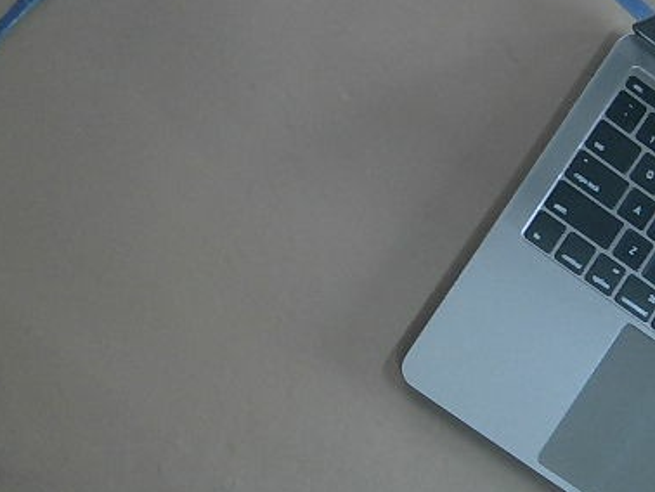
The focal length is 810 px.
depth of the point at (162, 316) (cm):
39.6
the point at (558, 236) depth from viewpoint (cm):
40.2
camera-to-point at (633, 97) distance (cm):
40.1
